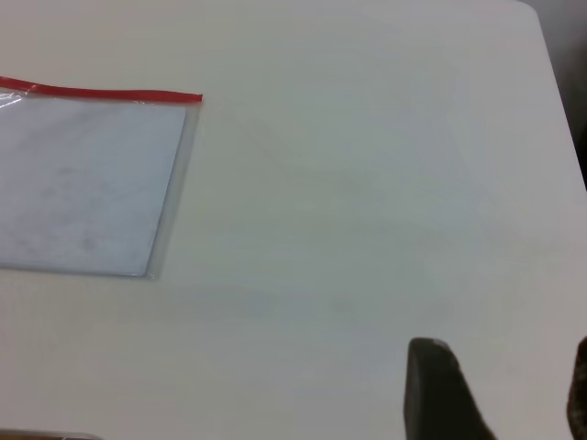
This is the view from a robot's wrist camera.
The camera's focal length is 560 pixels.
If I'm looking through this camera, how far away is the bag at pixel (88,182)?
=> 0.580 meters
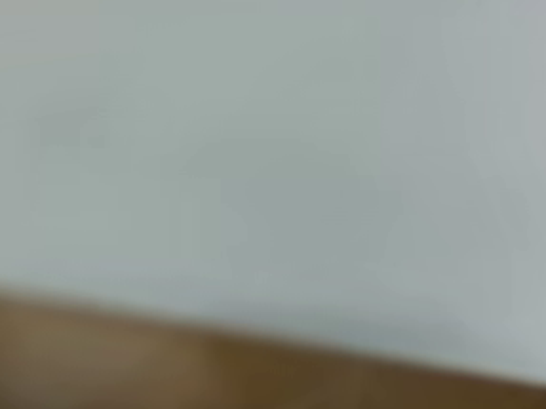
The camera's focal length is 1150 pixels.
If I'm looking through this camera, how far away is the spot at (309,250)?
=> 0.416 meters
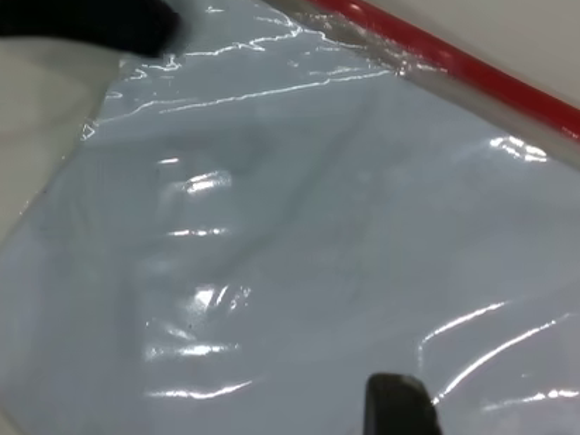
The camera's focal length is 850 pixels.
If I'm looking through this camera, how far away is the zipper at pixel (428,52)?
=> 0.346 meters
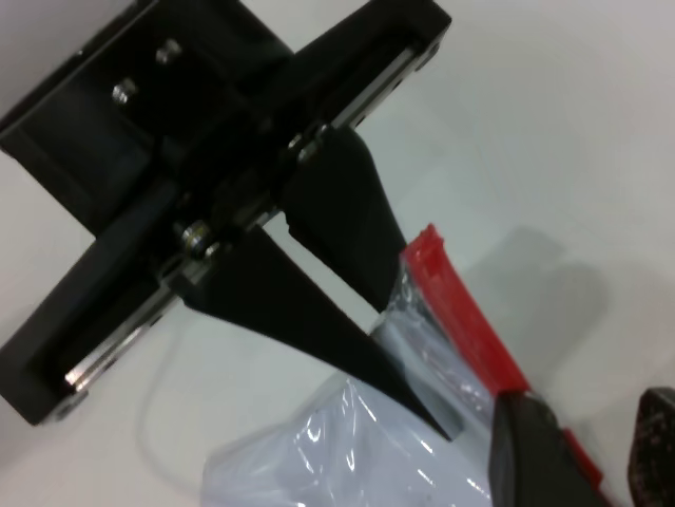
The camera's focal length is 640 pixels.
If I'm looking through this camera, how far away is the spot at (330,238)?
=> 0.148 meters
